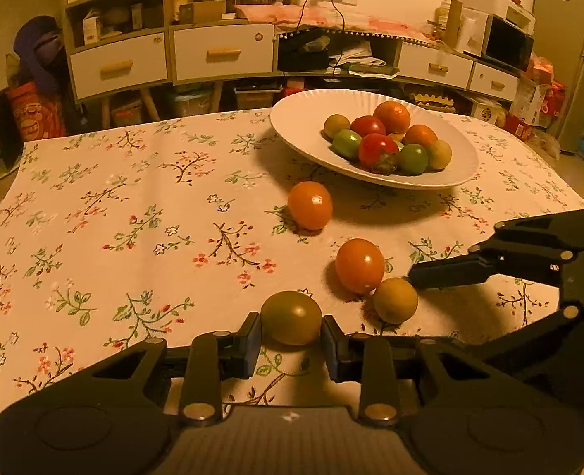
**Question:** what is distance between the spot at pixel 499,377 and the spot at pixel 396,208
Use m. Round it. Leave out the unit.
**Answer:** 0.20

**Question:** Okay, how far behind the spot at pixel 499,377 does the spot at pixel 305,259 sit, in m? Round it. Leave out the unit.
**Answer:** 0.14

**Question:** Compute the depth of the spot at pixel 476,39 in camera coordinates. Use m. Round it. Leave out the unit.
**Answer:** 1.09

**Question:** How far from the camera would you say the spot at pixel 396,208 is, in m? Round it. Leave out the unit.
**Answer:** 0.24

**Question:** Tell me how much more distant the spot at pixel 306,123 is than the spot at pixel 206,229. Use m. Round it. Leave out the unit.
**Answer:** 0.09

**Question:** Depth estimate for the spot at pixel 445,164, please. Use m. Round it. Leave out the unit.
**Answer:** 0.25

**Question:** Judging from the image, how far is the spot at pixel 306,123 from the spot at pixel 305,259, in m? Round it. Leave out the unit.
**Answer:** 0.17

